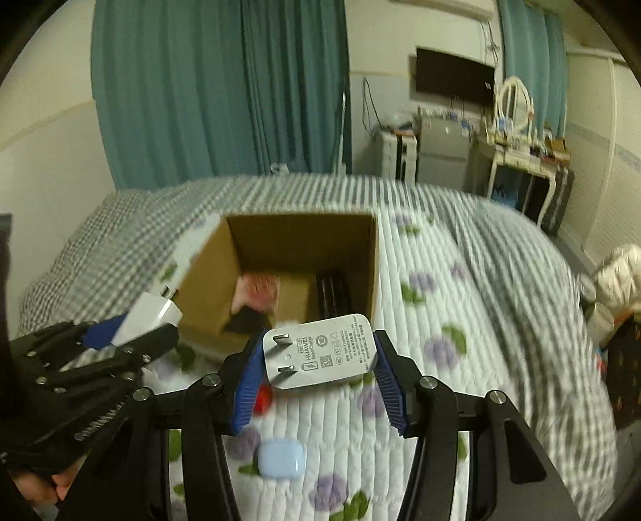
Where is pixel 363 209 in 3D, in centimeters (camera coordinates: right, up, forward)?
(9.1, 12.8, 50.8)

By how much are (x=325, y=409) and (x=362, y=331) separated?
0.647 ft

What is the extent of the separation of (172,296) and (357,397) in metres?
0.241

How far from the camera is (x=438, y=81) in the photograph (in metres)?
1.434

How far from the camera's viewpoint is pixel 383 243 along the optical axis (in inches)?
16.86

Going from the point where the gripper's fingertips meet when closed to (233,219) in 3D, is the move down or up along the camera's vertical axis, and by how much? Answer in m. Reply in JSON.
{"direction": "up", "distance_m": 0.111}

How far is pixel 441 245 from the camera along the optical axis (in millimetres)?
413

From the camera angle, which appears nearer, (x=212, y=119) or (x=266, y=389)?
(x=266, y=389)

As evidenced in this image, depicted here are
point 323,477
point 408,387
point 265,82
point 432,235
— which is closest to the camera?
point 408,387

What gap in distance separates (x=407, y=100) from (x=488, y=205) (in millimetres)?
1731

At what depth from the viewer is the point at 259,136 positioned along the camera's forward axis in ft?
6.769

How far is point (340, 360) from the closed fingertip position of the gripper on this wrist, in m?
0.029

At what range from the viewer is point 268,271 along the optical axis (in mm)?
400

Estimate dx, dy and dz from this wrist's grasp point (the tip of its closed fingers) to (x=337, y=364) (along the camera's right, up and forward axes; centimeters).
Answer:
(0.6, -0.4, -2.9)

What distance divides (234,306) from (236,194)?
363 mm

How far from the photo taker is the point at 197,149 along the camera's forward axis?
131.5cm

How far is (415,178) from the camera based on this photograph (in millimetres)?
1728

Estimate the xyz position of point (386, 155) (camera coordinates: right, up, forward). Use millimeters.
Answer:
(483, 833, 1633)

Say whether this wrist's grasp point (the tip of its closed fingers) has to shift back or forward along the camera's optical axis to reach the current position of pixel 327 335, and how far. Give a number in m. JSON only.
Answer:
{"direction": "back", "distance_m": 0.021}

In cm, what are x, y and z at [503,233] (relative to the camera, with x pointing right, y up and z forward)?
(35.5, 7.0, 38.2)

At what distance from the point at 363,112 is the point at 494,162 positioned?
1.178 metres

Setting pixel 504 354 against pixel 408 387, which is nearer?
pixel 408 387

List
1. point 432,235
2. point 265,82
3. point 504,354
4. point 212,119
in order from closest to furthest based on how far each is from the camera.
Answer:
point 504,354, point 432,235, point 212,119, point 265,82

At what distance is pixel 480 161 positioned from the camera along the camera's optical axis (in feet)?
5.427

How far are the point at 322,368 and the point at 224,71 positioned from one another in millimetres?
2180

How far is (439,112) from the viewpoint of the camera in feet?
4.954

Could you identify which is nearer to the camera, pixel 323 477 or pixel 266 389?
pixel 323 477
